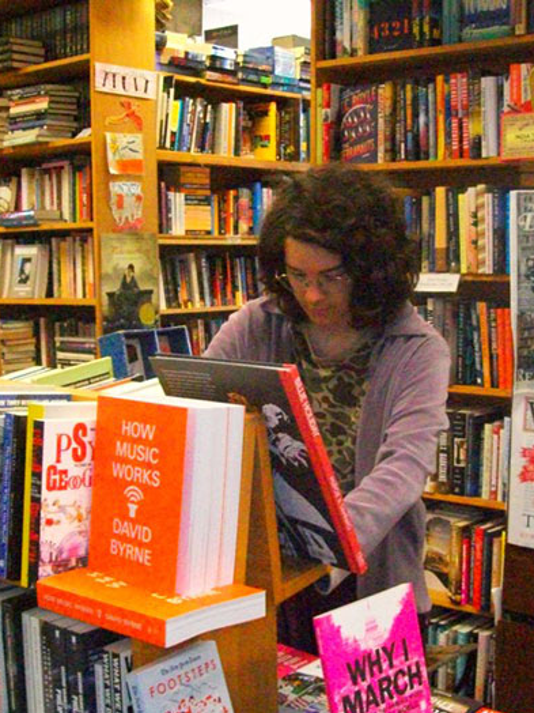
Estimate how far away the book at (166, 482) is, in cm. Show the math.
Edge pixels: (162, 394), (162, 594)
True size ~ 25.1 cm
Apparent size = 594 - 394 = 200 px
Focal length ~ 940 px
Depth = focal length * true size / apparent size = 940 * 25.1 / 200 = 118.0 cm
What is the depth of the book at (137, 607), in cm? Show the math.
Edge pixels: (36, 595), (264, 618)
True size ~ 28.0 cm
Apparent size = sqrt((264 - 36)**2 + (618 - 595)**2) = 229 px
Depth = focal length * true size / apparent size = 940 * 28.0 / 229 = 114.9 cm
